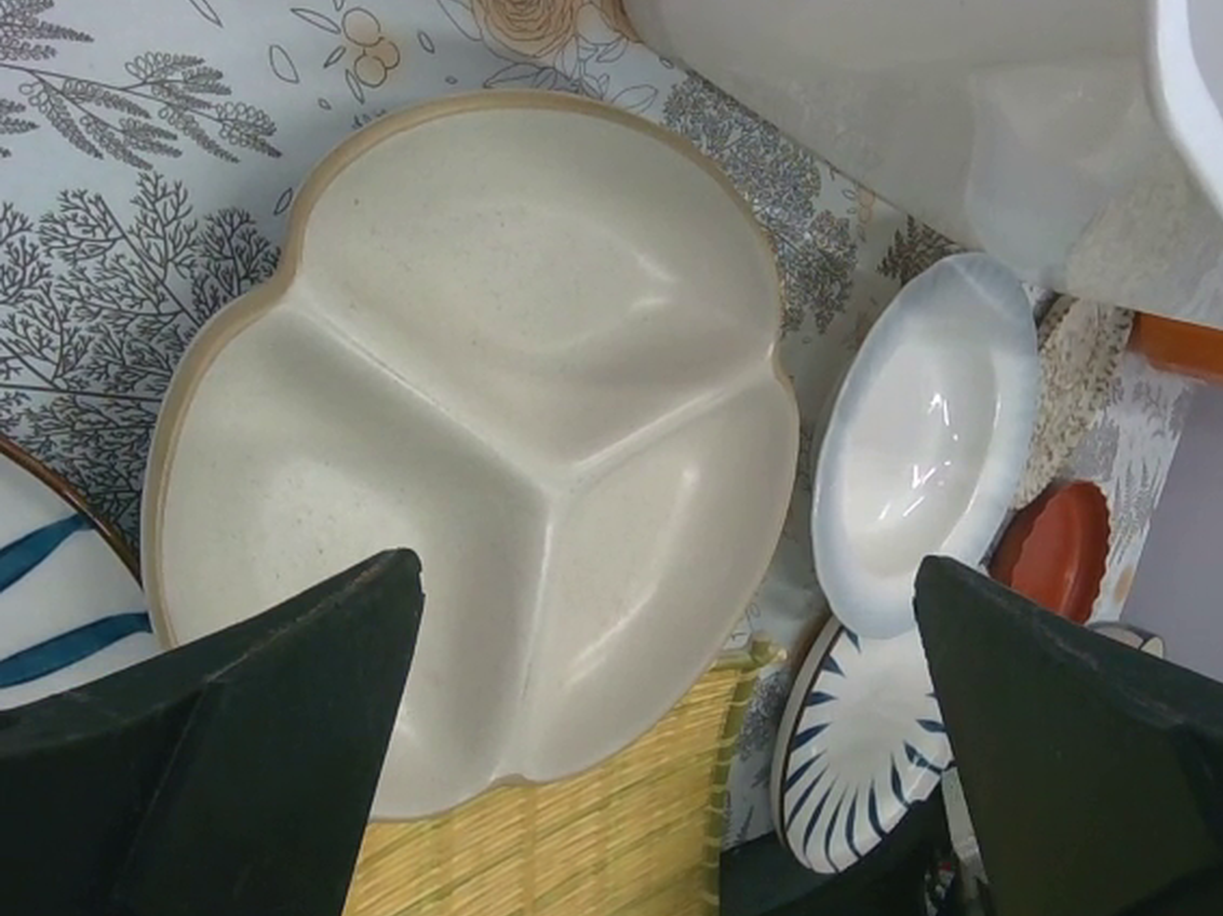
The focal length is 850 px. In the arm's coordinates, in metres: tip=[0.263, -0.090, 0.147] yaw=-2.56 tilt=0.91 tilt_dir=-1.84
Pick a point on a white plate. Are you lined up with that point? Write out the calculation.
White plate: at (502, 368)
Spot straight below the gripper: (398, 446)
Error right in the image ≈ 0.031 m
Error up in the image ≈ 0.016 m
Image right, in the arm's axes = (cos(yaw), sin(yaw)) = (cos(-2.56), sin(-2.56)) = (-0.836, -0.549)
Image up, in the arm's axes = (-sin(yaw), cos(yaw)) = (0.549, -0.836)
Move = error right · image right + error up · image up = 0.031 · (-0.836, -0.549) + 0.016 · (0.549, -0.836) = (-0.017, -0.030) m
Target = tip + move = (0.263, -0.090) + (-0.017, -0.030) = (0.246, -0.120) m
Distance to move = √((-0.017)² + (-0.030)²) = 0.034 m
Lined up (within 0.02 m)? 0.034 ≥ 0.02, so no
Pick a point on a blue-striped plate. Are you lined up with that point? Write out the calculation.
Blue-striped plate: at (861, 752)
Spot straight below the gripper: (398, 446)
Error right in the image ≈ 0.268 m
Error up in the image ≈ -0.251 m
Image right, in the arm's axes = (cos(yaw), sin(yaw)) = (cos(-2.56), sin(-2.56)) = (-0.836, -0.549)
Image up, in the arm's axes = (-sin(yaw), cos(yaw)) = (0.549, -0.836)
Move = error right · image right + error up · image up = 0.268 · (-0.836, -0.549) + (-0.251) · (0.549, -0.836) = (-0.362, 0.063) m
Target = tip + move = (0.263, -0.090) + (-0.362, 0.063) = (-0.099, -0.027) m
Distance to move = √((-0.362)² + 0.063²) = 0.367 m
Lined up (within 0.02 m)? 0.367 ≥ 0.02, so no
